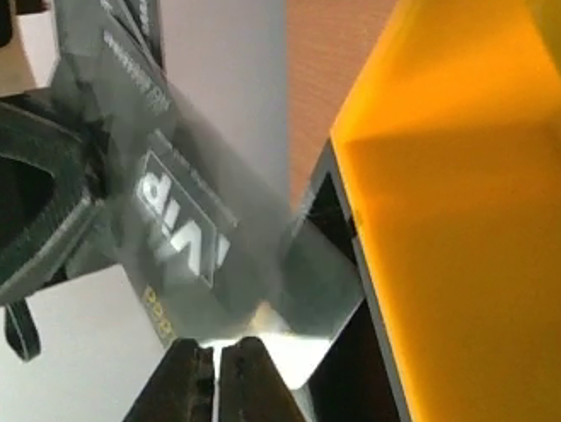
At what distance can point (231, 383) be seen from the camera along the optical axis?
0.077 metres

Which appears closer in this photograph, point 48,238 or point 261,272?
point 261,272

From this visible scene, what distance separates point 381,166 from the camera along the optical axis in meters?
0.223

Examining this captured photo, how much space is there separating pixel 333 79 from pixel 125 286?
0.330 metres

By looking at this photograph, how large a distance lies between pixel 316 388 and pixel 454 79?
6.63 inches

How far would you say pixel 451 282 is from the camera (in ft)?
0.694

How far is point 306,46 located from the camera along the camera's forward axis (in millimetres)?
500

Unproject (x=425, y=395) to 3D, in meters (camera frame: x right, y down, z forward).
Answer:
(0.040, 0.051, 0.198)

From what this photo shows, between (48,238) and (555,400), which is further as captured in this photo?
(555,400)

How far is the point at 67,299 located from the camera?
652mm

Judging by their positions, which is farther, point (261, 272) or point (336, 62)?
point (336, 62)

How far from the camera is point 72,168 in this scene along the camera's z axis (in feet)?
0.539

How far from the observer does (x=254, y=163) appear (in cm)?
66.1

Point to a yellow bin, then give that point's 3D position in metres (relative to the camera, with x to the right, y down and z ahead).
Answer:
(471, 243), at (0.059, 0.010, 0.218)

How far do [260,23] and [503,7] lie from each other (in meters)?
0.464

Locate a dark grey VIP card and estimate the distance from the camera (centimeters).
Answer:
[183,209], 14.5 centimeters

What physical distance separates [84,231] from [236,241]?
0.061m

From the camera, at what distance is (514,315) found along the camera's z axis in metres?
0.211

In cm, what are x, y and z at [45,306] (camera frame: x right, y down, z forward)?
(-23.0, 9.3, 64.7)
